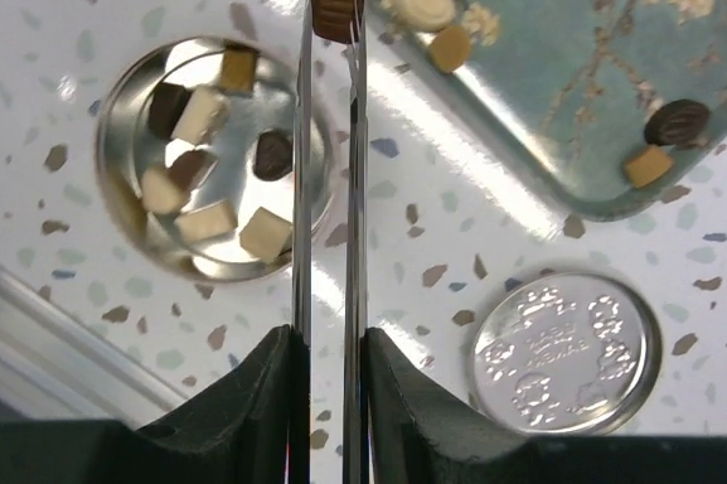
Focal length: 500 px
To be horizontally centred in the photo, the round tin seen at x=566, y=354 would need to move left.
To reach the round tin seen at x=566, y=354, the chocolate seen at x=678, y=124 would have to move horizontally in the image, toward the left.
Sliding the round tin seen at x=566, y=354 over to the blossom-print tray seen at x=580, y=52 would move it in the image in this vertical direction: up.
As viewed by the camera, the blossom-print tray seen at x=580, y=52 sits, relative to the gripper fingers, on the right.
